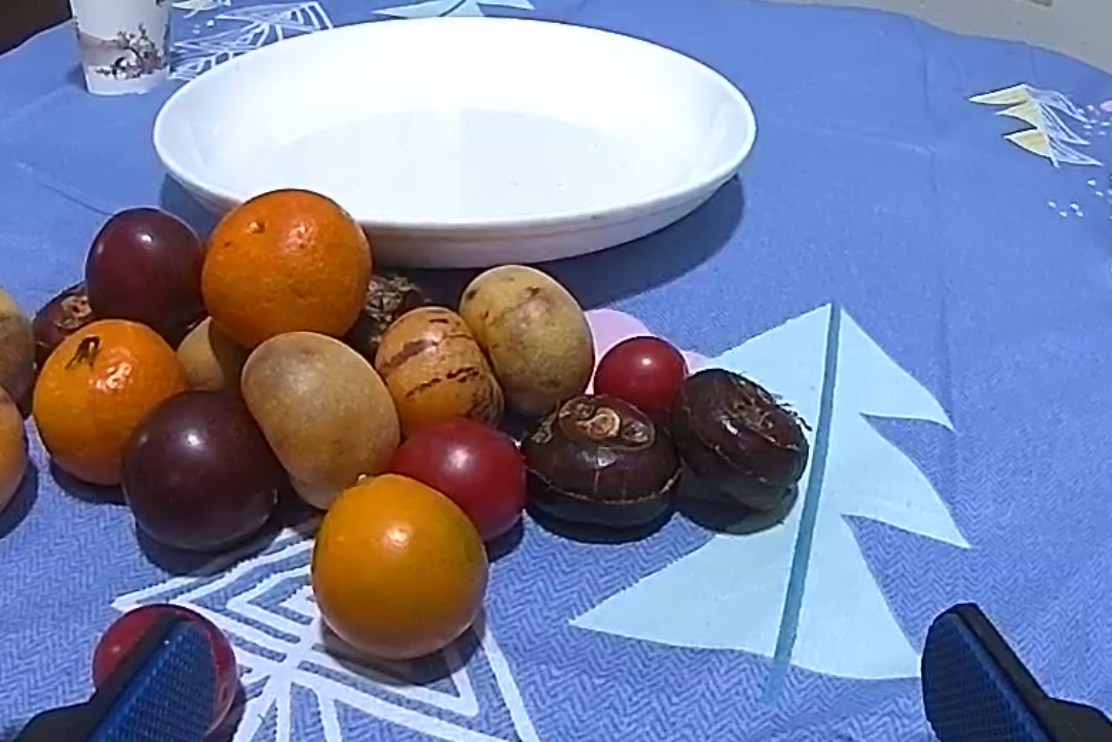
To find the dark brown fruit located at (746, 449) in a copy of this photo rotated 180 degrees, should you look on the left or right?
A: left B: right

A

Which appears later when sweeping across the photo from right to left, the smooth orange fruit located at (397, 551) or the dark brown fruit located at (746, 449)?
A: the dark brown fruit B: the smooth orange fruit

B

